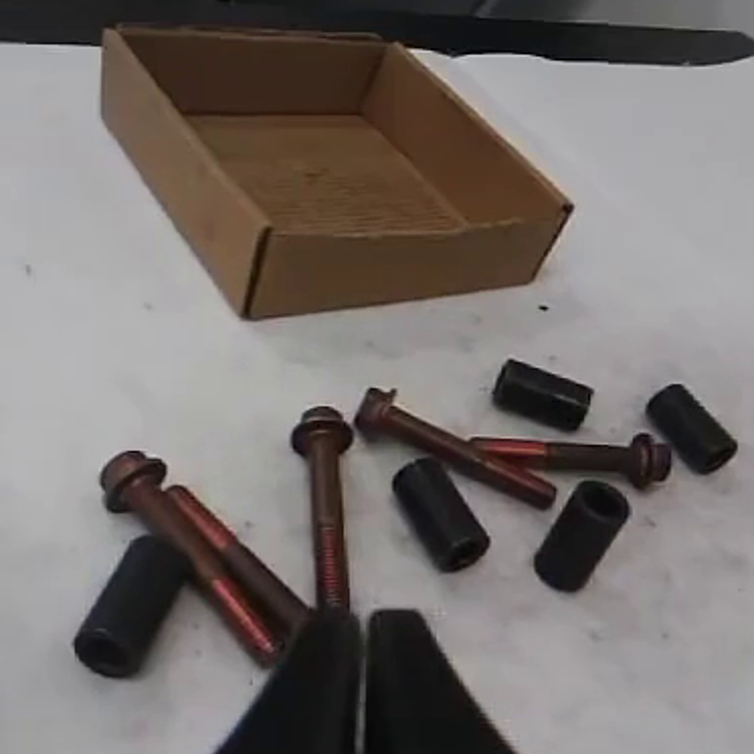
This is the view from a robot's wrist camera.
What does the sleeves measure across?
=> Around 1.8 centimeters
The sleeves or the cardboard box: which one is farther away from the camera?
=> The cardboard box
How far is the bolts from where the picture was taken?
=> Around 29.3 centimeters
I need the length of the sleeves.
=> Around 3.6 centimeters
